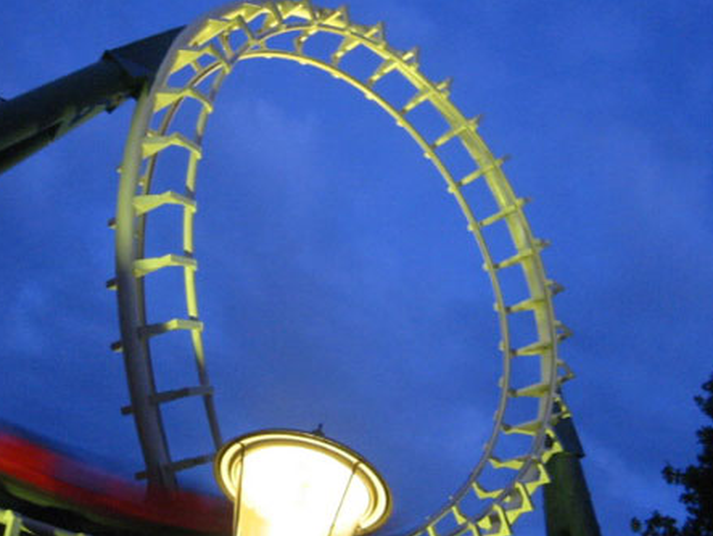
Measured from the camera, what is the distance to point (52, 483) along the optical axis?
6.11 meters

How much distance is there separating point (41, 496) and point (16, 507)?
19 cm

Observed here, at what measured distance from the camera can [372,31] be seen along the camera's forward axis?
539 inches

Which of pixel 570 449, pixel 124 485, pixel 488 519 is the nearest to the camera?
pixel 124 485

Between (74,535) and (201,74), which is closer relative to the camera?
(74,535)

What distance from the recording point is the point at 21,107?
22.6ft

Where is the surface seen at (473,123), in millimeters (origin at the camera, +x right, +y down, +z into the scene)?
(2135, -2629, 14103)

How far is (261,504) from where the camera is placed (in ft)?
9.24

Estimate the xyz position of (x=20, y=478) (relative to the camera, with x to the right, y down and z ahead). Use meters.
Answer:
(-2.61, 1.64, 5.86)

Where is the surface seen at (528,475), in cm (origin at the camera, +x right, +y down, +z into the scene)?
(250, 302, 1109)

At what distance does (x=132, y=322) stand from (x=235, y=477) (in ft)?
17.7

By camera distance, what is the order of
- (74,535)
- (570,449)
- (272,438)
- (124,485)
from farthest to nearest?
(570,449)
(124,485)
(74,535)
(272,438)

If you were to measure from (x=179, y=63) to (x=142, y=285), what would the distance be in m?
2.99

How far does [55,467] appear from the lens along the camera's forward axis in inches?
246

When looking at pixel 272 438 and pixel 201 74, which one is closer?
pixel 272 438

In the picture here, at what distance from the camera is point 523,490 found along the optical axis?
1078 centimetres

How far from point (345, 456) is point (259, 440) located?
1.09 ft

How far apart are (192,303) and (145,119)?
8.19 feet

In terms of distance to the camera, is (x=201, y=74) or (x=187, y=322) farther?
(x=201, y=74)

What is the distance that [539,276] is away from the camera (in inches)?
526

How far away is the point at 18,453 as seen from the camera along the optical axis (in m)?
6.09

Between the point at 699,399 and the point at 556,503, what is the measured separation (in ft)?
13.6

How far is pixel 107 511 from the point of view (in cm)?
635
